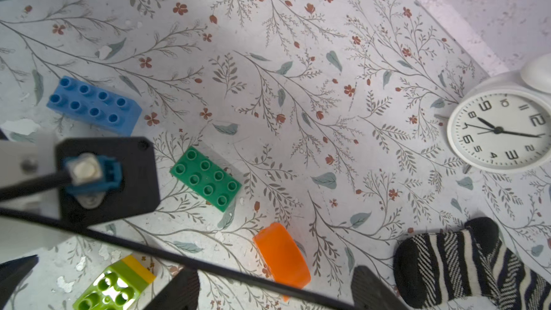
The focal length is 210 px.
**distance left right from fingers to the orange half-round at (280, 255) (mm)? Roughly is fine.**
I'd say 4 mm right.

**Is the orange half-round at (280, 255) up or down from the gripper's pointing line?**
Shift down.

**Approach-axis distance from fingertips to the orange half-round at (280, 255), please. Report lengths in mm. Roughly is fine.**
That'd be 74 mm.

